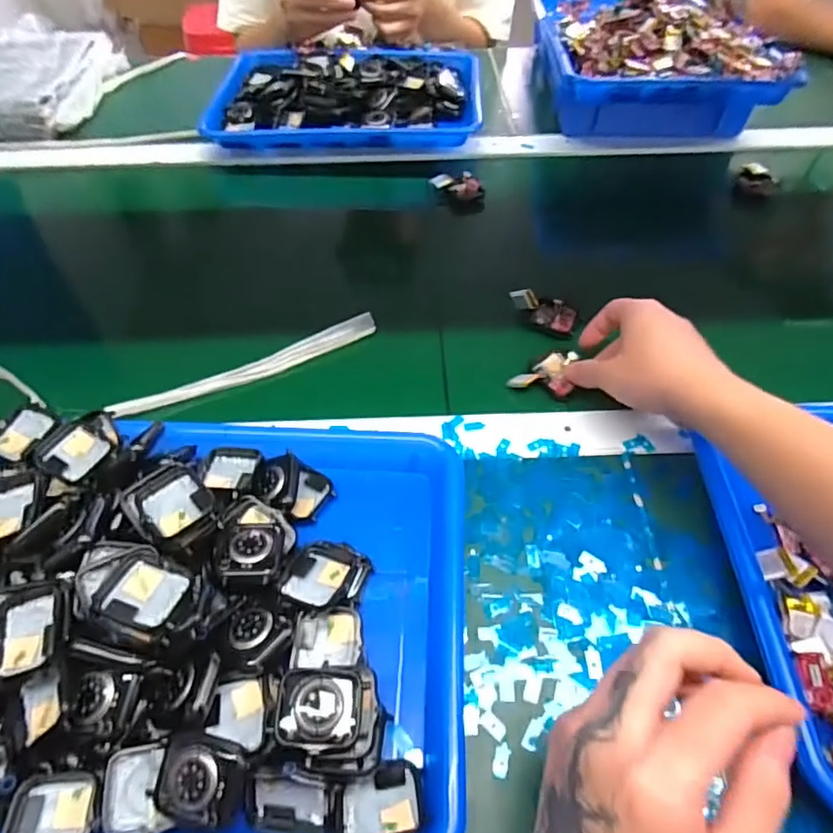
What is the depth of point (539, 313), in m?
0.501
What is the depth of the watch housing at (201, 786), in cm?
27.7
